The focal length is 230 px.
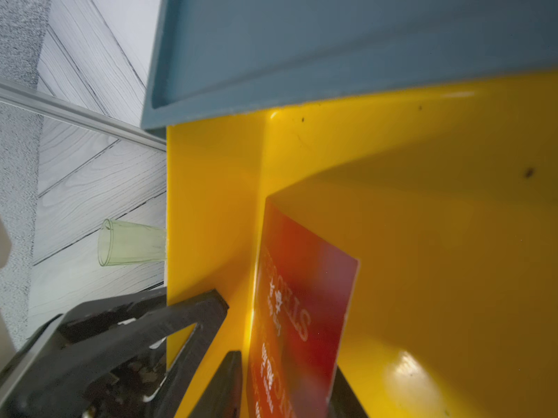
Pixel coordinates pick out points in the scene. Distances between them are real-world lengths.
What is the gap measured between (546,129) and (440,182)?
0.028m

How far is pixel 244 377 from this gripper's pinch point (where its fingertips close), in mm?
67

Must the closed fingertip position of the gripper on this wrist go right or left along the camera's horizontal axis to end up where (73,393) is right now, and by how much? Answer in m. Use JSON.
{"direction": "left", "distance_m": 0.072}

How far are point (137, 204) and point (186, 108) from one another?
0.616 metres

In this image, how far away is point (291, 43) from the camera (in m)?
0.045

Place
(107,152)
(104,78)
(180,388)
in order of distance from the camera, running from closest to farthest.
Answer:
(180,388), (104,78), (107,152)

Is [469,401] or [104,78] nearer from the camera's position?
[469,401]

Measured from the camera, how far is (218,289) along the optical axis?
13.1 cm

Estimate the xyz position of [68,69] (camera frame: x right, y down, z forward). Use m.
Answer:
(-0.382, -0.236, 0.440)

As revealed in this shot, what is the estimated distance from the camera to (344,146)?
0.356 ft

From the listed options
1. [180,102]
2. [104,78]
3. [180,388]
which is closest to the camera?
[180,102]

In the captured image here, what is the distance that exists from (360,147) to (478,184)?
0.043 metres

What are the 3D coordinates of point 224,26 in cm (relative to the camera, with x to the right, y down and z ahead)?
(-1.3, -4.2, 6.0)

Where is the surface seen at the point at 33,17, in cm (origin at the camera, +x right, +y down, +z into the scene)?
(-36.5, -26.5, 36.5)

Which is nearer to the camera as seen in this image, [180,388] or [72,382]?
[72,382]

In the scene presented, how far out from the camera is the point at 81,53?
1.358 feet

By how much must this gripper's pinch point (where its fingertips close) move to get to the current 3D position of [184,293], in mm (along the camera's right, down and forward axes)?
(-49, -15, 24)

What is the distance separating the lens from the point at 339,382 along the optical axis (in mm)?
71

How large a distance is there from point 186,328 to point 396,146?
0.125 m

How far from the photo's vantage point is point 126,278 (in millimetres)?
552

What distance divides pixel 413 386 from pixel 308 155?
0.107 metres

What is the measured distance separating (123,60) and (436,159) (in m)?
0.522

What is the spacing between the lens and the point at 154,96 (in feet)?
0.260

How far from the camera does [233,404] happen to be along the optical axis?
0.074m

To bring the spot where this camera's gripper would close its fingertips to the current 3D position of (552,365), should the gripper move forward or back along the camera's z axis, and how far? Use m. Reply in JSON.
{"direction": "back", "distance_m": 0.023}

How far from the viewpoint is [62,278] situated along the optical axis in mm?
483
